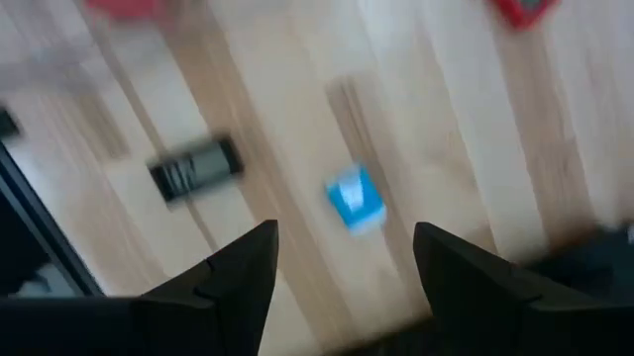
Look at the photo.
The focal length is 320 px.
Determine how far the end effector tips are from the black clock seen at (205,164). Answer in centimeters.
Distance from the claw tips to the black clock seen at (205,164) is estimated at 15.9 cm.
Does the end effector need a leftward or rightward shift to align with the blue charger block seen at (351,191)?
From the hand's current position, the blue charger block seen at (351,191) is to the right.
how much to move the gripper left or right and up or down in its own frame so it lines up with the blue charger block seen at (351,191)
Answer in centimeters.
In gripper coordinates, pointing the fingers straight at the blue charger block seen at (351,191) calls for a shift of 1.3 cm to the right and 3.2 cm down.
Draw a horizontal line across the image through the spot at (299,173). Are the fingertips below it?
Yes.
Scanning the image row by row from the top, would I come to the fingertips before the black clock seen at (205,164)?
No.
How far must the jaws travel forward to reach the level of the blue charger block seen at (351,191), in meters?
In the gripper's forward direction, the gap from the tips to the blue charger block seen at (351,191) measures 0.114 m.
